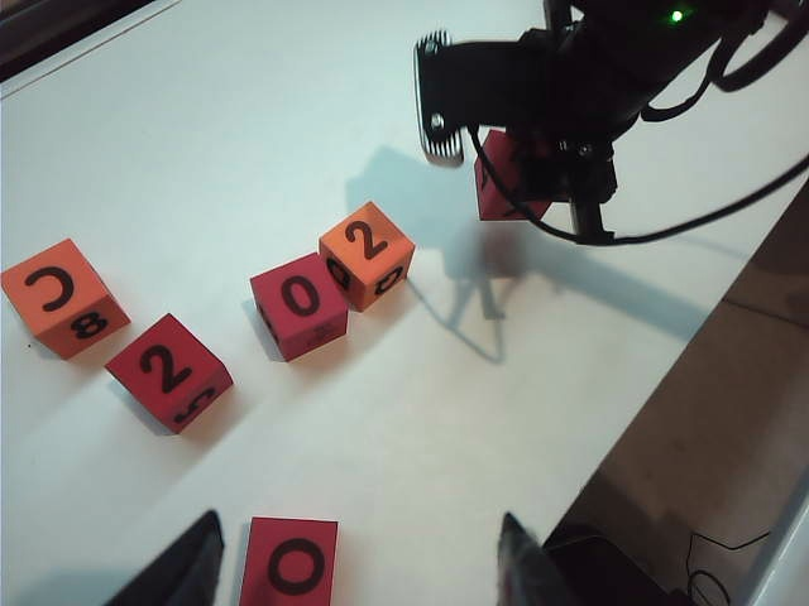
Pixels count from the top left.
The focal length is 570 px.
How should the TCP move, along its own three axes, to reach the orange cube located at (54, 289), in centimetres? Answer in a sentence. It's 22.4 centimetres to the left, 9.2 centimetres down and 26.1 centimetres forward.
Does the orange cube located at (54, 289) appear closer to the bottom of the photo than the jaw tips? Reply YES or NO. NO.
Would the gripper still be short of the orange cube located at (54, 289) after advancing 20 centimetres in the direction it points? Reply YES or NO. YES
